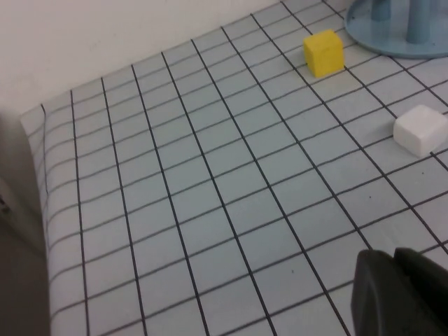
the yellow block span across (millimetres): 43
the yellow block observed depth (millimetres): 492
